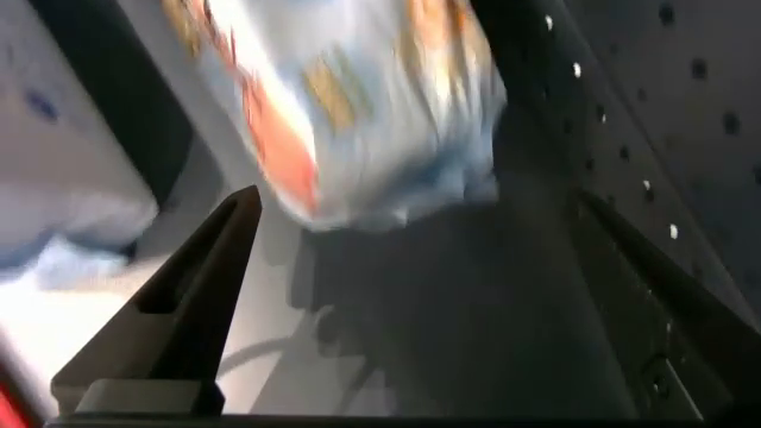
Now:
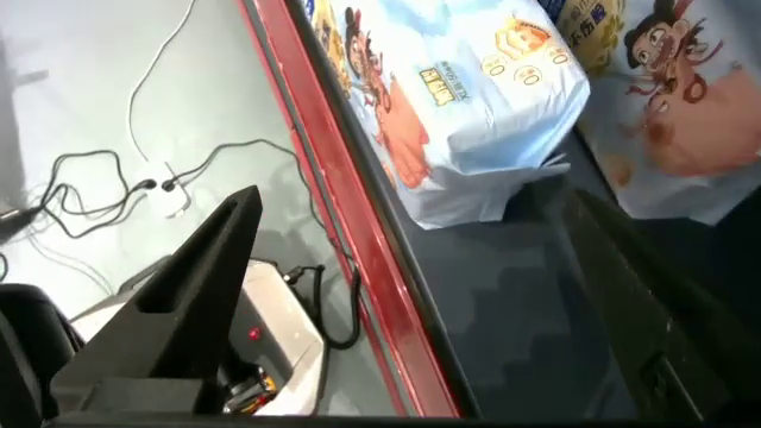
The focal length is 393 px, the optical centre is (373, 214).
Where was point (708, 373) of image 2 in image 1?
on the gripper
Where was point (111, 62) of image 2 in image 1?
out of view
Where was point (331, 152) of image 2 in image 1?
out of view
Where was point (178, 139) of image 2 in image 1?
out of view
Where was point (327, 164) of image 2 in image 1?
out of view
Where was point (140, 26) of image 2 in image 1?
out of view
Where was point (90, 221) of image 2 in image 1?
out of view
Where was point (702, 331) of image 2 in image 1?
on the gripper
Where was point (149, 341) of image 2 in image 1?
on the gripper
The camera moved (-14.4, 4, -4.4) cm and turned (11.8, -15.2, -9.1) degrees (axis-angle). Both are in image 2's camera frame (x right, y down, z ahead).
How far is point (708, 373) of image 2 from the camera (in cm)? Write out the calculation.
Match in image 1: it moves with the camera, so can't triangulate
Depth by eye ≈ 6.8 cm
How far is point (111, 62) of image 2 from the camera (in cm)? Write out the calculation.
Match in image 1: out of view, so can't triangulate
Depth by eye ≈ 132.6 cm
